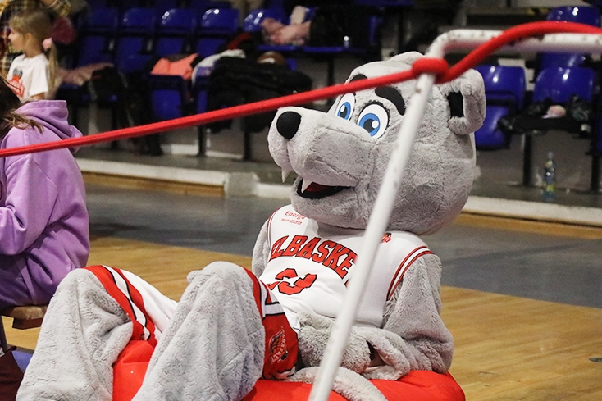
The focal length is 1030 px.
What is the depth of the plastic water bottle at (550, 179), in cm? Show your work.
Opposite edges: (549, 151), (549, 201)
Actual size ~ 30.8 cm
Apparent size = 201 - 151 = 50 px
Depth = focal length * actual size / apparent size = 1030 * 30.8 / 50 = 634.5 cm
